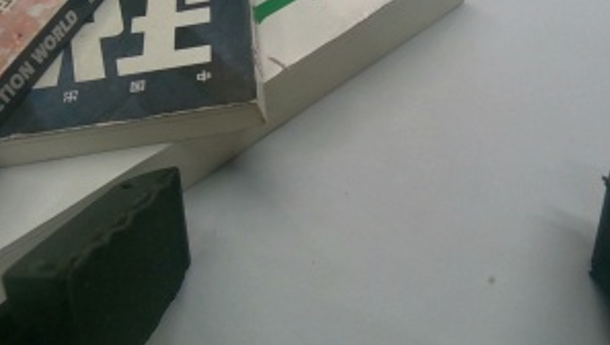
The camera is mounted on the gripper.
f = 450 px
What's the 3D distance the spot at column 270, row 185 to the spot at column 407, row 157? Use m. 0.034 m
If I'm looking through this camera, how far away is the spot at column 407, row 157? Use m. 0.108 m
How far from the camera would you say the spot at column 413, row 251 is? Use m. 0.097 m
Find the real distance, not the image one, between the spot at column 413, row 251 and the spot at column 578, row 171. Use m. 0.046 m
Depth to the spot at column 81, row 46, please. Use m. 0.099 m
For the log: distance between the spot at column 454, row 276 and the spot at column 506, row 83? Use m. 0.056 m
